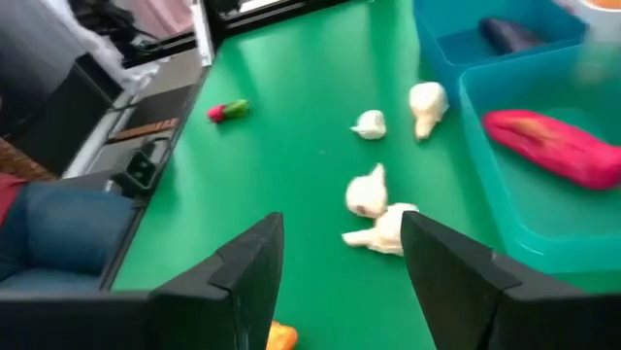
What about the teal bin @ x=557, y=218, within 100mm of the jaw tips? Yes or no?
no
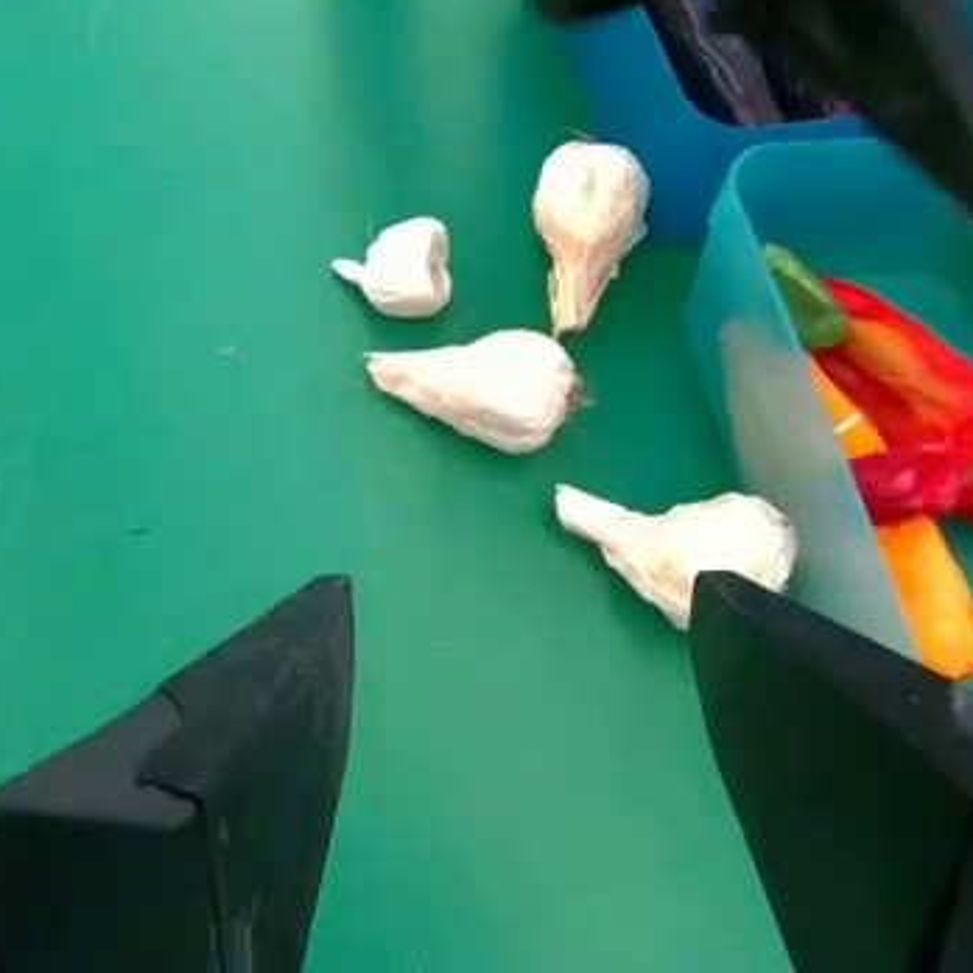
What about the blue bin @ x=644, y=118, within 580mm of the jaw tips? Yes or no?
yes
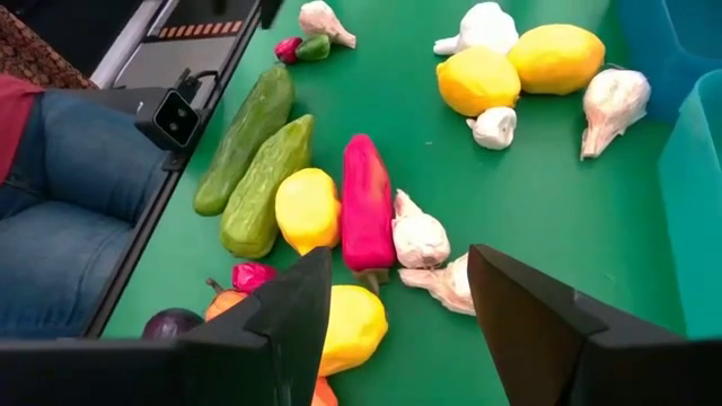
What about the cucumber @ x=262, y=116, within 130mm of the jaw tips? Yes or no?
no
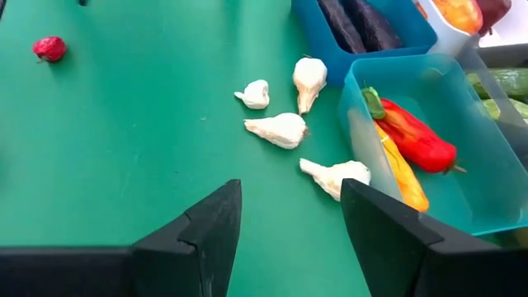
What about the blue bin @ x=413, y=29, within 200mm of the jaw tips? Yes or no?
no
